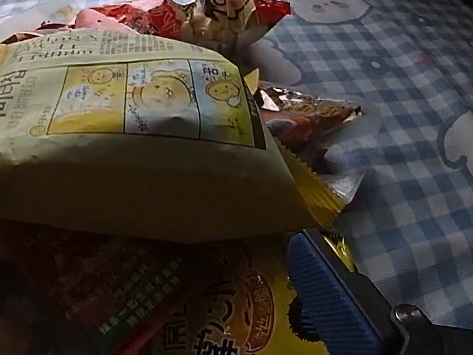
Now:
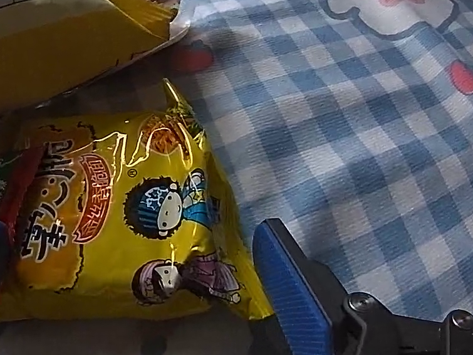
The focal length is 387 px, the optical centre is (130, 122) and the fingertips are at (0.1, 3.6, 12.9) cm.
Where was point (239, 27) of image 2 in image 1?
[379, 167]
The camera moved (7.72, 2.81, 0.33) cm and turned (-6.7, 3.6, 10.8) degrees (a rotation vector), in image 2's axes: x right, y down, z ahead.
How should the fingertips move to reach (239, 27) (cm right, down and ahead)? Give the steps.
Same point in image 1: (379, 167)
Lens distortion: too large to triangulate
Depth by eye ≈ 20.3 cm
Right of the camera ≈ 6.0 cm
Down from the camera ≈ -5.2 cm
From the fingertips = (right, down, depth) - fingertips = (6.0, -5.2, 20.3) - (0.1, 3.6, 12.9) = (5.9, -8.8, 7.4) cm
Would the fingertips close on that exact spot? no
